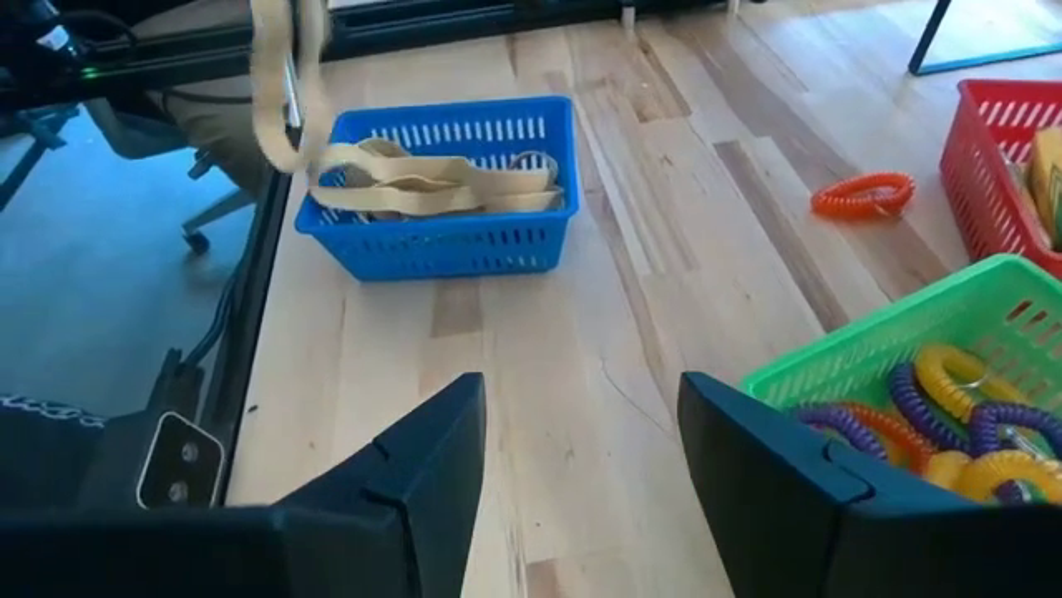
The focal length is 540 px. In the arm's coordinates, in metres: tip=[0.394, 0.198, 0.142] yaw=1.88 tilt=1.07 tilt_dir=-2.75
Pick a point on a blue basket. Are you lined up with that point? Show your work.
Blue basket: pixel (470, 243)
Where the gripper would land if lowered straight down: (619, 576)
Gap right in the picture ≈ -0.067 m
Gap up in the picture ≈ 0.161 m
Picture right, in the arm's axes = (cos(yaw), sin(yaw)) = (cos(1.88), sin(1.88)) = (-0.304, 0.953)
Picture up, in the arm's axes = (-sin(yaw), cos(yaw)) = (-0.953, -0.304)
Move = gap right * picture right + gap up * picture up = -0.067 * (-0.304, 0.953) + 0.161 * (-0.953, -0.304) = (-0.133, -0.113) m
Goal = tip + move = (0.394, 0.198) + (-0.133, -0.113) = (0.261, 0.085) m
Length of the move = sqrt((-0.133)^2 + (-0.113)^2) = 0.175 m
Lined up (within 0.02 m)? 0.175 >= 0.02, so no
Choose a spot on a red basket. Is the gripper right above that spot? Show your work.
Red basket: pixel (1008, 108)
Where the gripper would land if lowered straight down: (619, 576)
Gap right in the picture ≈ 0.263 m
Gap up in the picture ≈ 0.248 m
Picture right, in the arm's axes = (cos(yaw), sin(yaw)) = (cos(1.88), sin(1.88)) = (-0.304, 0.953)
Picture up, in the arm's axes = (-sin(yaw), cos(yaw)) = (-0.953, -0.304)
Move = gap right * picture right + gap up * picture up = 0.263 * (-0.304, 0.953) + 0.248 * (-0.953, -0.304) = (-0.316, 0.175) m
Goal = tip + move = (0.394, 0.198) + (-0.316, 0.175) = (0.078, 0.373) m
Length of the move = sqrt((-0.316)^2 + 0.175^2) = 0.361 m
Lined up (within 0.02 m)? 0.361 >= 0.02, so no
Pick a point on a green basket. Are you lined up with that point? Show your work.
Green basket: pixel (989, 309)
Where the gripper would land if lowered straight down: (619, 576)
Gap right in the picture ≈ 0.182 m
Gap up in the picture ≈ 0.101 m
Picture right, in the arm's axes = (cos(yaw), sin(yaw)) = (cos(1.88), sin(1.88)) = (-0.304, 0.953)
Picture up, in the arm's axes = (-sin(yaw), cos(yaw)) = (-0.953, -0.304)
Move = gap right * picture right + gap up * picture up = 0.182 * (-0.304, 0.953) + 0.101 * (-0.953, -0.304) = (-0.152, 0.143) m
Goal = tip + move = (0.394, 0.198) + (-0.152, 0.143) = (0.242, 0.341) m
Length of the move = sqrt((-0.152)^2 + 0.143^2) = 0.209 m
Lined up (within 0.02 m)? 0.209 >= 0.02, so no
